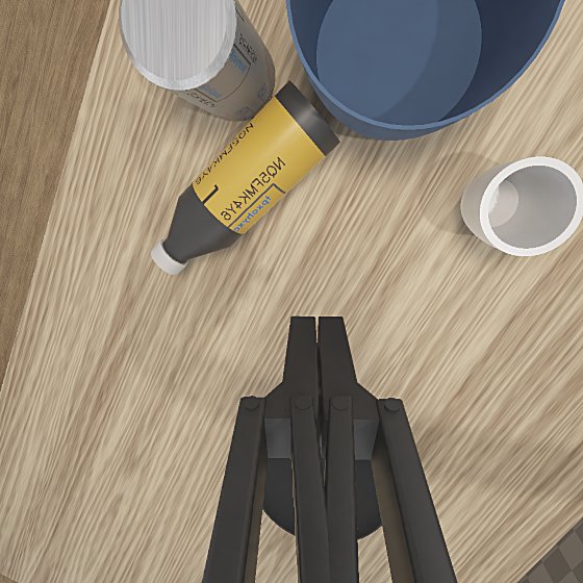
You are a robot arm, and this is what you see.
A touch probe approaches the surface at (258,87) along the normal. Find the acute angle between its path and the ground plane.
0°
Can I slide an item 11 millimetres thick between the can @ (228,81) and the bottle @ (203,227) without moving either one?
nope
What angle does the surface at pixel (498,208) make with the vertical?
90°
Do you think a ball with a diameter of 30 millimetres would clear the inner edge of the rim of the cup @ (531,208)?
yep
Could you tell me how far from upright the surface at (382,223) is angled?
90°
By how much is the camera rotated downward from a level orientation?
72°
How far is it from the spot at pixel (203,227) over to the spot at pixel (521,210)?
250 millimetres
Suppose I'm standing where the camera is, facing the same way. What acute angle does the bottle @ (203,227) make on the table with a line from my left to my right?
42°
